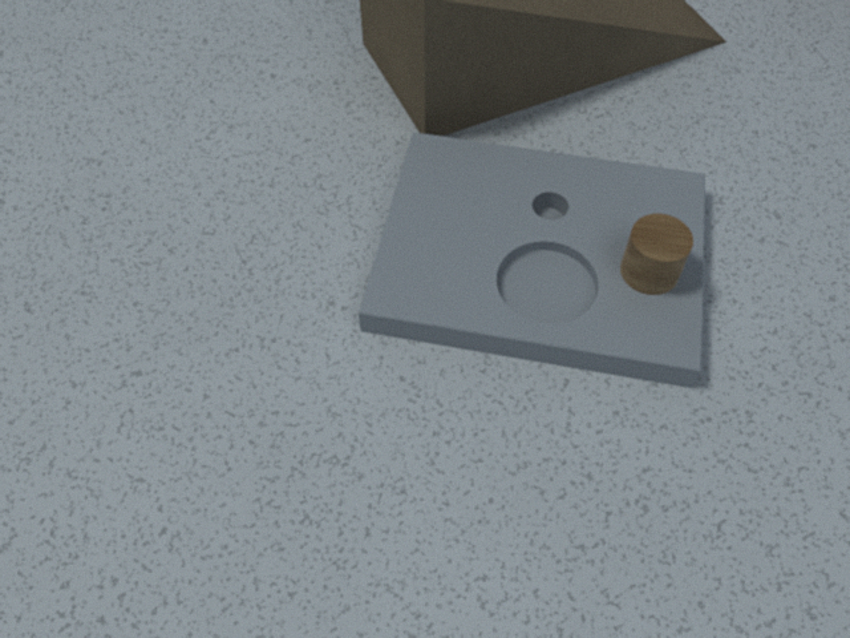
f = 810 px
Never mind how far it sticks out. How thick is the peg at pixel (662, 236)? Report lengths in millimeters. 21mm.
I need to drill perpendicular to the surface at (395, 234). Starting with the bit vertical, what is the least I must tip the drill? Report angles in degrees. 0°.
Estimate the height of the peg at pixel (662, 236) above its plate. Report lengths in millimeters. 20mm.
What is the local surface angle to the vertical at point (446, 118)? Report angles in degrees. 0°.
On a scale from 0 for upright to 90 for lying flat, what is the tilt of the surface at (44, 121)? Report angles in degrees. 90°.
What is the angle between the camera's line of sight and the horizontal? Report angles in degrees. 57°.
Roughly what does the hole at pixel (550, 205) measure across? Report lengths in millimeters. 14mm.
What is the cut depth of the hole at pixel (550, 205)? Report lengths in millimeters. 9mm.
